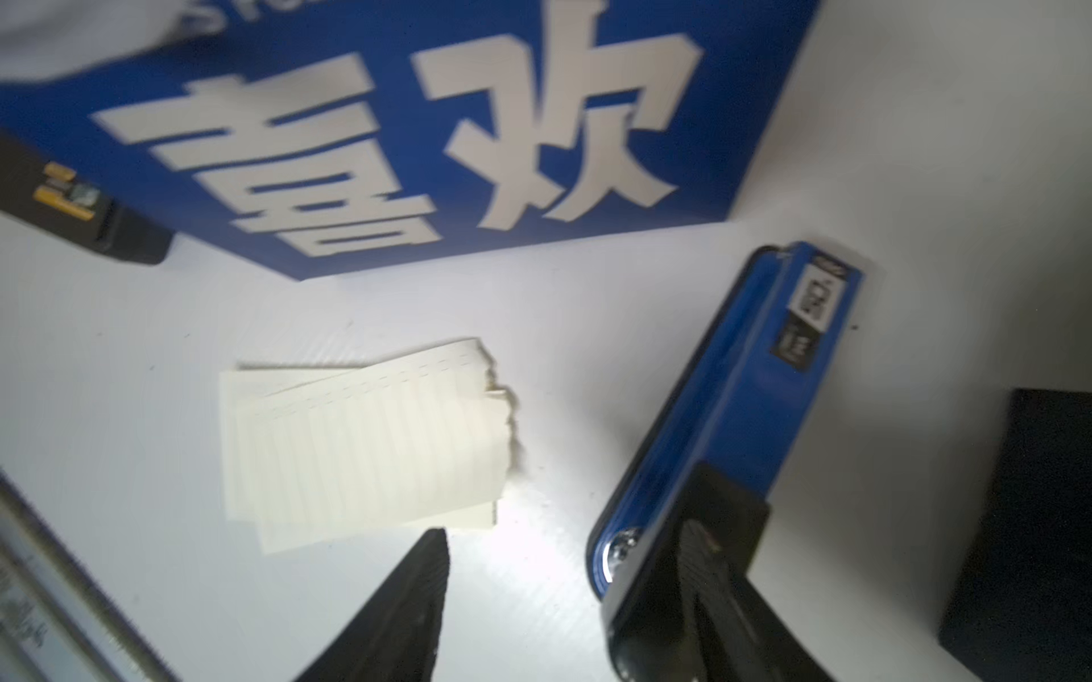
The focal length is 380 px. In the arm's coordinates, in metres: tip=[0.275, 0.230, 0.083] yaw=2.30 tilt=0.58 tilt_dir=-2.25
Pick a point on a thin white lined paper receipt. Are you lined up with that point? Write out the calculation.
Thin white lined paper receipt: at (354, 450)
Spot straight below the gripper: (576, 473)
Offset right in the picture ~ -0.110 m
Offset up in the picture ~ 0.006 m
Picture right, in the arm's axes = (cos(yaw), sin(yaw)) = (cos(2.30), sin(2.30)) = (-0.666, 0.746)
Picture up, in the arm's axes = (-sin(yaw), cos(yaw)) = (-0.746, -0.666)
Move = offset right * picture right + offset up * picture up = -0.110 * (-0.666, 0.746) + 0.006 * (-0.746, -0.666) = (0.069, -0.086) m
Goal = tip + move = (0.275, 0.230) + (0.069, -0.086) = (0.344, 0.144) m
Length of the move = sqrt(0.069**2 + (-0.086)**2) = 0.110 m
Lined up (within 0.02 m)? 0.110 >= 0.02, so no
